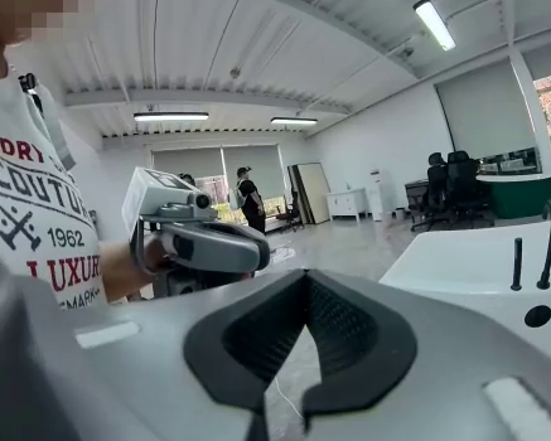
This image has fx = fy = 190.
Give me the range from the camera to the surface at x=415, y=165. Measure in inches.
124.0 inches
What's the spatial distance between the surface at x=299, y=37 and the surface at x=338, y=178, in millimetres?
3898 millimetres
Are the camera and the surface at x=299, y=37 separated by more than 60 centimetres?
yes
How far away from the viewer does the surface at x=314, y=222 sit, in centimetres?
534.8 centimetres
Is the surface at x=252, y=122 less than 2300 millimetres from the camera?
no
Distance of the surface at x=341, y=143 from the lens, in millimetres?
4551 millimetres
